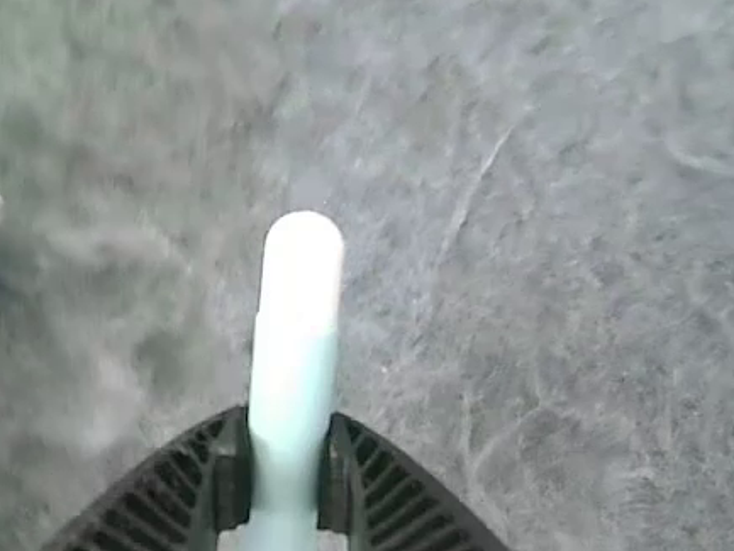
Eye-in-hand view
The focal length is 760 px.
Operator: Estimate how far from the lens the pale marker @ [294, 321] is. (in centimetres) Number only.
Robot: 11.3
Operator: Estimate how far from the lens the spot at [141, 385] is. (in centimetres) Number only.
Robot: 20.7
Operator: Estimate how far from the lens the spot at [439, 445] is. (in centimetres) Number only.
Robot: 21.6
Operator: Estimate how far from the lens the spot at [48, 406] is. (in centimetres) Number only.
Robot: 20.4
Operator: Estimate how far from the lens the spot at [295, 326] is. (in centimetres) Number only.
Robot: 11.3
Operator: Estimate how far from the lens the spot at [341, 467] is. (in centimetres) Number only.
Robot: 11.7
